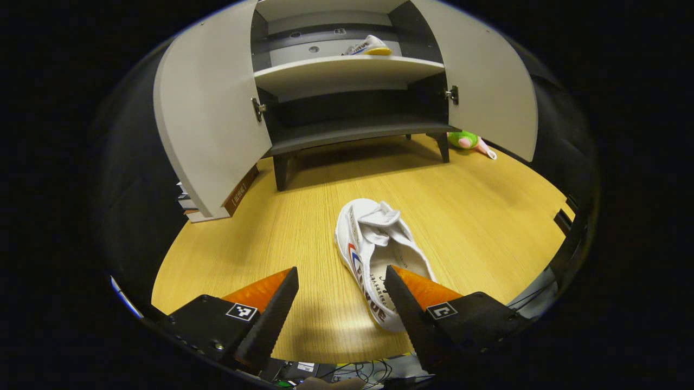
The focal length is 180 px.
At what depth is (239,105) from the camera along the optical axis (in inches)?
8.01

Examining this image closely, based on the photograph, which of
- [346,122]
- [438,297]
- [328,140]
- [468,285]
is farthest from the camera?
[346,122]

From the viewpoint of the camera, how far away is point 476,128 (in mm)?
255

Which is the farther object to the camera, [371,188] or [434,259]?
[371,188]

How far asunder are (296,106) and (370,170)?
1.189 feet

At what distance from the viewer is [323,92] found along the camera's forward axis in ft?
1.61

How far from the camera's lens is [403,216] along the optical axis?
10.70 inches

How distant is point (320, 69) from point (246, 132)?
224mm

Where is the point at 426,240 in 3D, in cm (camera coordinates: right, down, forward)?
(11.8, 7.3, 22.4)

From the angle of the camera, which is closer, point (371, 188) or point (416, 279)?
point (416, 279)

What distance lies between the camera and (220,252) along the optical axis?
256 mm

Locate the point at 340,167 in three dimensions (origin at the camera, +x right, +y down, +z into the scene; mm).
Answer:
(-15, -89, 475)

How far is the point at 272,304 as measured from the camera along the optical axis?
82 mm

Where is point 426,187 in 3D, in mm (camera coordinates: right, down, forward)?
(171, -20, 336)

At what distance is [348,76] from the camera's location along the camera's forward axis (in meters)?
0.35

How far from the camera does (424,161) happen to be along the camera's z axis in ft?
1.43

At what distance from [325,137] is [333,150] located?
24.8 centimetres

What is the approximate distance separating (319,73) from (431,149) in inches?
16.70

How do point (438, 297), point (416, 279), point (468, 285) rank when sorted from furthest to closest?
point (468, 285) > point (416, 279) > point (438, 297)

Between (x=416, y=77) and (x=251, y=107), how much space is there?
0.45m

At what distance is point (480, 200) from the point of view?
269 mm

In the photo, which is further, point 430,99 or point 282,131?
point 282,131

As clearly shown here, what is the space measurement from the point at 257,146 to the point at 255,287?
26.8cm
